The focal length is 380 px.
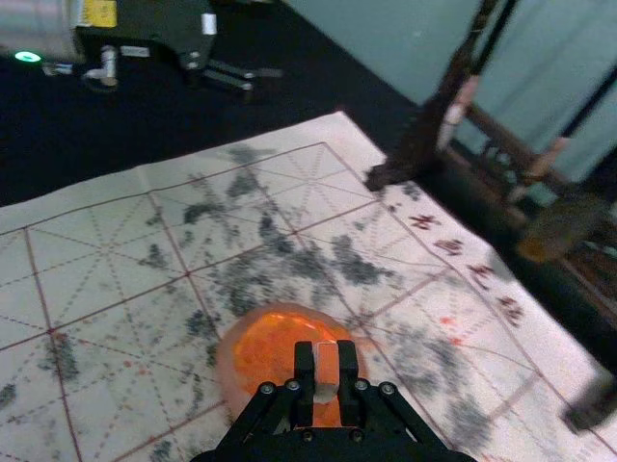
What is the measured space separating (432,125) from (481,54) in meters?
0.073

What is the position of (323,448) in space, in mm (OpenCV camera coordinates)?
(4, 56, 97)

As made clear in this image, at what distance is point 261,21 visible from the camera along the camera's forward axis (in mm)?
601

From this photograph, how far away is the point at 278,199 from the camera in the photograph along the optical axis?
0.360 m

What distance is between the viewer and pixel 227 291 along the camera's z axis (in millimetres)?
291

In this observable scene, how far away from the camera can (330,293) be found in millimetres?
302

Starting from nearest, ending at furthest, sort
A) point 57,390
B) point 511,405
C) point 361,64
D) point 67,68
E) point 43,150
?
point 57,390
point 511,405
point 67,68
point 43,150
point 361,64

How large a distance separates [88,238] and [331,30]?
0.474 meters

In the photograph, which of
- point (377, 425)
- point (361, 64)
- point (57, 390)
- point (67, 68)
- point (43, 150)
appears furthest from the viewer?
point (361, 64)

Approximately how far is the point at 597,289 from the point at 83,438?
1.128 feet

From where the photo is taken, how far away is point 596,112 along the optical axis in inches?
13.14

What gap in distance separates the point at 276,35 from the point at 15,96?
0.352 m

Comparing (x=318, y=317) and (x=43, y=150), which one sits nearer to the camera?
(x=318, y=317)

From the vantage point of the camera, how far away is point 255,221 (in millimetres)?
339

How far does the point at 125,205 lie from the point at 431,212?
283mm

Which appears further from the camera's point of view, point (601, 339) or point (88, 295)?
point (601, 339)

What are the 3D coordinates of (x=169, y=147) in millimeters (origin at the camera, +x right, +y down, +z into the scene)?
(-140, -85, 386)

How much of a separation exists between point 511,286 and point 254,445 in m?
0.293

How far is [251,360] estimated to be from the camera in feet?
0.804

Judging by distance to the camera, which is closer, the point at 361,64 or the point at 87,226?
the point at 87,226

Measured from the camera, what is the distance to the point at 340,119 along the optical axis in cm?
45.1

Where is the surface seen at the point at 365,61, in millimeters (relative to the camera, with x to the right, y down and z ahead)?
(86, -245, 544)

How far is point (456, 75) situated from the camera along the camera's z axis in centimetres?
30.3
